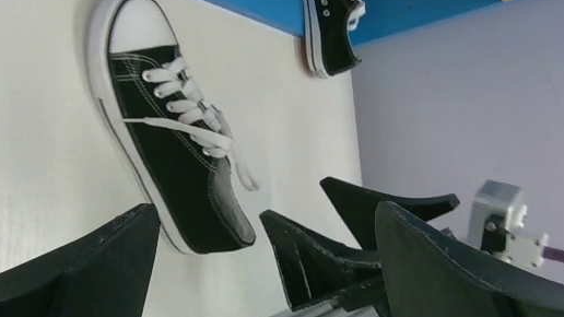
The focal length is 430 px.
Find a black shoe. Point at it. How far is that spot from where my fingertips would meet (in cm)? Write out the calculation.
Where the fingertips would meet: pixel (265, 214), depth ≈ 14.9 cm
Black shoe: pixel (175, 137), depth ≈ 37.6 cm
Forward = object depth − fingertip depth = 37.6 − 14.9 = 22.7 cm
Right of the fingertips ≈ -7.7 cm
Down from the fingertips ≈ -3.8 cm
Distance = √(forward² + right² + down²) = √(22.7² + (-7.7)² + (-3.8)²) = 24.3 cm
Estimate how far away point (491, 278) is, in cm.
8.1
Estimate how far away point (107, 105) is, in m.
0.364
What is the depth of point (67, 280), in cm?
8.3
